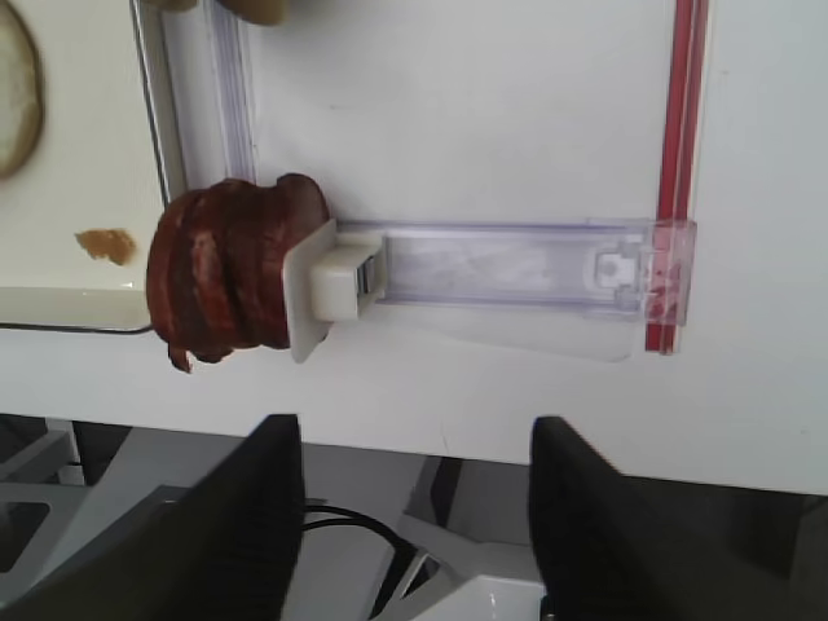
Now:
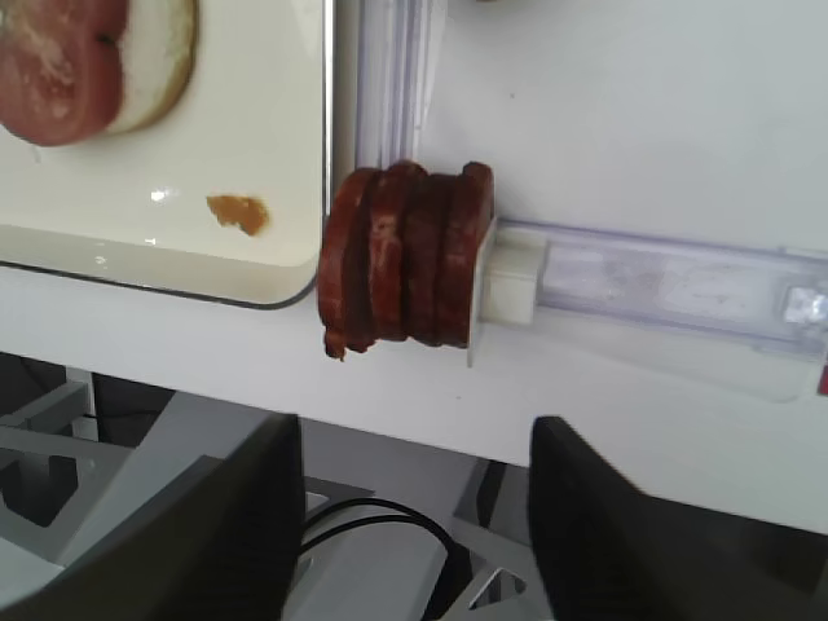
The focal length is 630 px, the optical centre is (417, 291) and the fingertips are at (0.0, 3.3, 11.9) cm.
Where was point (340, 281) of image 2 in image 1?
[167, 297]
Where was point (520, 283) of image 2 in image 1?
[339, 281]
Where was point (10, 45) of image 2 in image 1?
out of view
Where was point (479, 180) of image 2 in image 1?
[290, 190]
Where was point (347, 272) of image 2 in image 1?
[175, 289]
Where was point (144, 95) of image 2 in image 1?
out of view
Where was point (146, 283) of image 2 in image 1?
[26, 321]
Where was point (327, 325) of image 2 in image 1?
[167, 340]
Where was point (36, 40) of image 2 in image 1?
out of view
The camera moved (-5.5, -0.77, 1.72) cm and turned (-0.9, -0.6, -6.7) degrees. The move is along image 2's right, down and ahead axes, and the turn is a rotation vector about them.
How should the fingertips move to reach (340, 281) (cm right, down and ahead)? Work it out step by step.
Same point in image 1: (167, 297)
Lens distortion: small
Without the rotation = (167, 297) rotated by (0.9, 0.6, 6.7) degrees = (176, 258)
Parallax in x = 176 - 340 = -164 px
Pixels from centre = 176 - 417 = -241 px
Depth = (focal length · move right - pixels from centre · move ahead) / parallax = (630 · (-5.5) - (-241) · 1.72) / (-164) = (-3465 - (-414.52)) / (-164) = -3050.48 / (-164) = 18.6 cm
Right of the camera = (x - centre x) · depth / focal length = (340 - 417) · 18.6 / 630 = -2.3 cm
Down from the camera = (y - centre y) · depth / focal length = (281 - 291) · 18.6 / 630 = -0.3 cm
From the fingertips = (right, down, depth) - fingertips = (-2.3, -0.3, 18.6) - (0.0, 3.3, 11.9) = (-2.3, -3.6, 6.7) cm
Between the fingers? no
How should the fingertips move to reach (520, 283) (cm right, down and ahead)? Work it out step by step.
Same point in image 1: (339, 281)
Lens distortion: small
Without the rotation = (339, 281) rotated by (0.9, 0.6, 6.7) degrees = (348, 262)
Parallax in x = 348 - 520 = -172 px
Pixels from centre = 348 - 417 = -69 px
Depth = (focal length · move right - pixels from centre · move ahead) / parallax = (630 · (-5.5) - (-69) · 1.72) / (-172) = (-3465 - (-118.68)) / (-172) = -3346.32 / (-172) = 19.5 cm
Right of the camera = (x - centre x) · depth / focal length = (520 - 417) · 19.5 / 630 = 3.2 cm
Down from the camera = (y - centre y) · depth / focal length = (283 - 291) · 19.5 / 630 = -0.2 cm
From the fingertips = (right, down, depth) - fingertips = (3.2, -0.2, 19.5) - (0.0, 3.3, 11.9) = (3.2, -3.5, 7.6) cm
Between the fingers? no
